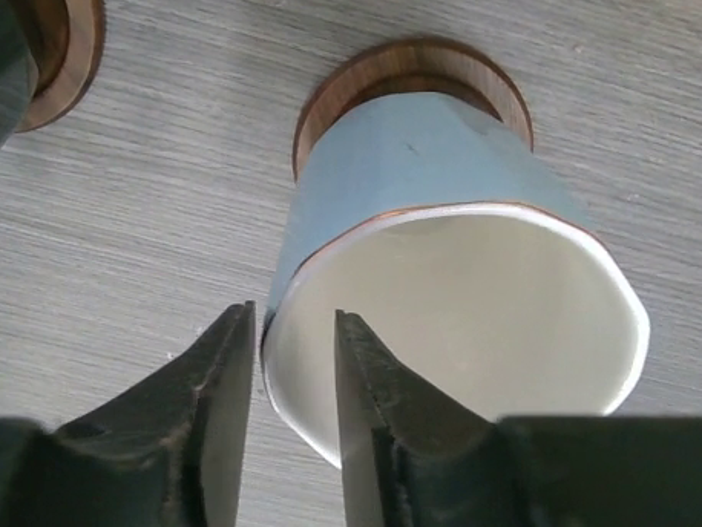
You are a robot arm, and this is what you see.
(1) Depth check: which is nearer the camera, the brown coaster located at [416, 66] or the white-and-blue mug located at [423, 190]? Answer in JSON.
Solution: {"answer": "white-and-blue mug"}
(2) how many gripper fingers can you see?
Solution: two fingers
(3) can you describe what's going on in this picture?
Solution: a dark two-fingered gripper is reaching down toward a light blue cup with a pale inside, with one finger over the cup's opening. the cup is by a round brown wooden piece on a grey wood-grain surface. part of another dark greyish object with a similar brown piece shows in the top left corner.
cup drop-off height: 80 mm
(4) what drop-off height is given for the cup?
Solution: 80 mm
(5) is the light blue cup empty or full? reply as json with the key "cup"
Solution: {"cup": "empty"}
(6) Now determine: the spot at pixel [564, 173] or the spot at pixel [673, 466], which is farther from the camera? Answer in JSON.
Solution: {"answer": "spot at pixel [564, 173]"}
